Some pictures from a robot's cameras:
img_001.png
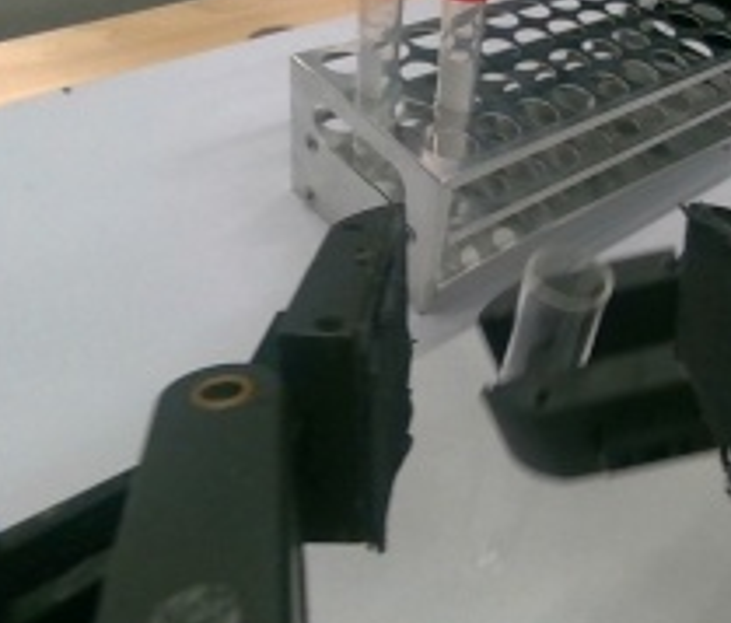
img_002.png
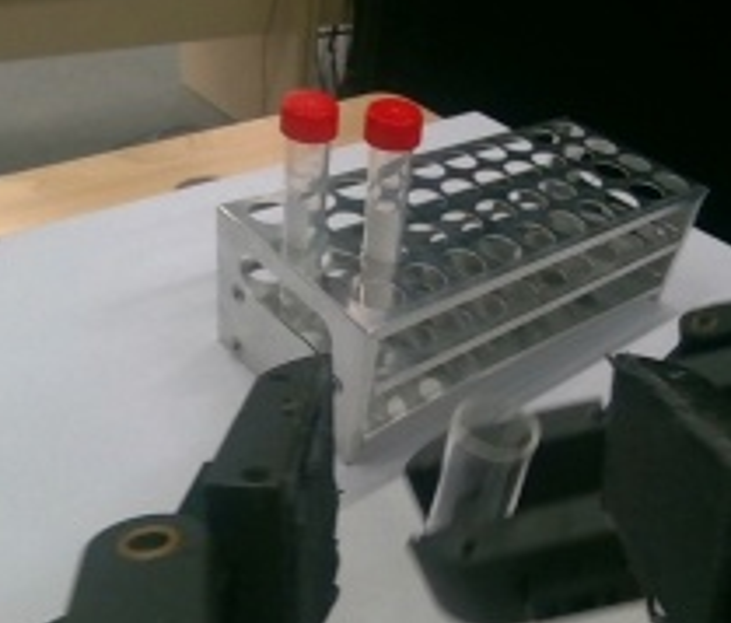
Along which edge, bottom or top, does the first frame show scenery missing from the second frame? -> Bottom.
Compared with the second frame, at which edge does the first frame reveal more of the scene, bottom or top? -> Bottom.
